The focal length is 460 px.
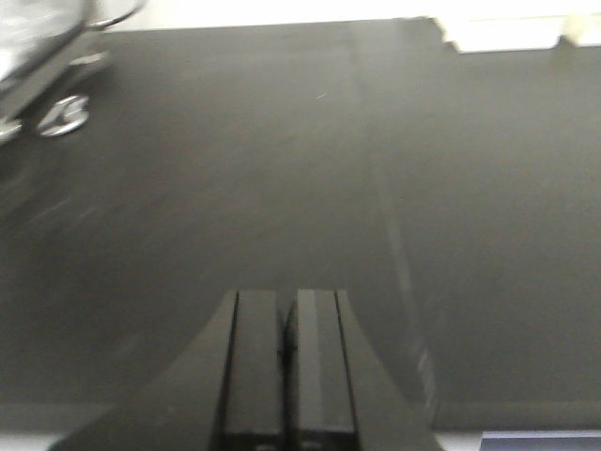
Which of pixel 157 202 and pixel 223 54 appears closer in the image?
pixel 157 202

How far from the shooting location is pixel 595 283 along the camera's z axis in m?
0.302

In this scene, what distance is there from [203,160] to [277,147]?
0.076m

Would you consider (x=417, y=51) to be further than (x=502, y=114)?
Yes

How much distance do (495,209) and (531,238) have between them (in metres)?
0.037

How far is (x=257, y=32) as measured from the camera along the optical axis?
0.771 m

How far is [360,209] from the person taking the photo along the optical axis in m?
0.380

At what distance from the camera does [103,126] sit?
1.727 ft

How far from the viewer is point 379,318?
11.41 inches

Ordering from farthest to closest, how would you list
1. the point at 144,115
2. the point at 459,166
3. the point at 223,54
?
1. the point at 223,54
2. the point at 144,115
3. the point at 459,166

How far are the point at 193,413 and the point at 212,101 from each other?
1.762ft

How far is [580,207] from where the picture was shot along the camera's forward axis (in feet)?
1.198

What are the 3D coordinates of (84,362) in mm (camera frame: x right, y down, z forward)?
(-121, 93, 276)

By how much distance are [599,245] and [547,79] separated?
309mm

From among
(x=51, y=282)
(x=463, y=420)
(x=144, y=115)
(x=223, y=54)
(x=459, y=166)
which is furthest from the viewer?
(x=223, y=54)

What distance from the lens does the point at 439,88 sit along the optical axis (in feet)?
1.831

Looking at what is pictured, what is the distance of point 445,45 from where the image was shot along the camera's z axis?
2.199 ft

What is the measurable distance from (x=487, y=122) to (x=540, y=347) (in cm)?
28.0

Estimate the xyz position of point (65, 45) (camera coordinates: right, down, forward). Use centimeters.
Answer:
(-31.3, -22.3, 65.3)

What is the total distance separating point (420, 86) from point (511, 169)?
0.195 m

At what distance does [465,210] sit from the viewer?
1.211 feet

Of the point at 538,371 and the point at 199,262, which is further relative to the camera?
the point at 199,262

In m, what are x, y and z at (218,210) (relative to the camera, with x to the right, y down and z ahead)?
(-0.060, 0.005, 0.390)
